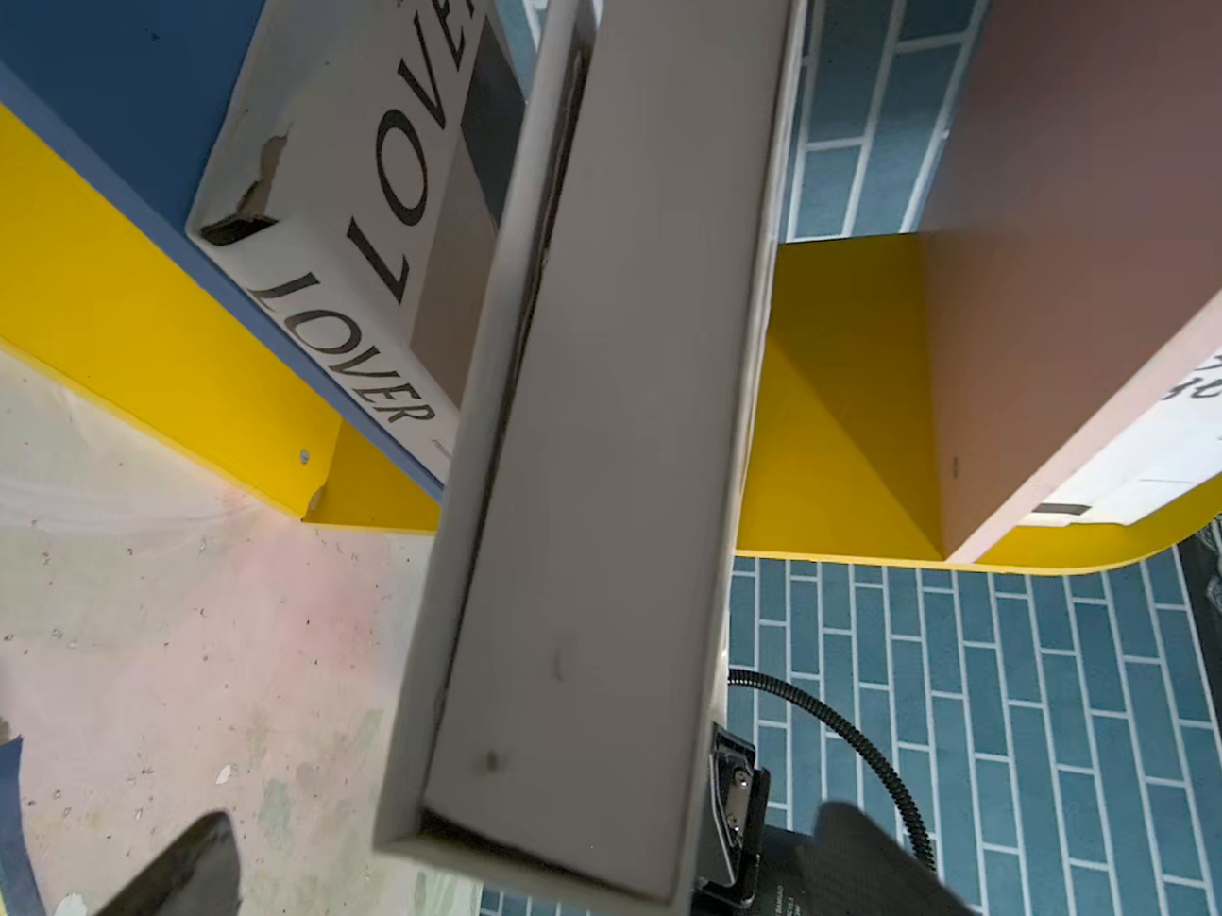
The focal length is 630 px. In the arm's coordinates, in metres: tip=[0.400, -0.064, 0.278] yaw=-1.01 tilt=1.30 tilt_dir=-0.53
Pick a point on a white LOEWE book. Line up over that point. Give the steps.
White LOEWE book: pixel (551, 742)
Spot straight below the gripper: (518, 835)
Gap right in the picture ≈ 0.002 m
Gap up in the picture ≈ 0.012 m
Picture right, in the arm's axes = (cos(yaw), sin(yaw)) = (cos(-1.01), sin(-1.01)) = (0.532, -0.847)
Picture up, in the arm's axes = (-sin(yaw), cos(yaw)) = (0.847, 0.532)
Move = gap right · picture right + gap up · picture up = 0.002 · (0.532, -0.847) + 0.012 · (0.847, 0.532) = (0.011, 0.005) m
Goal = tip + move = (0.400, -0.064) + (0.011, 0.005) = (0.411, -0.059) m
Length of the move = √(0.011² + 0.005²) = 0.012 m
Lined up before moving (within 0.02 m)? 0.012 < 0.02, so yes
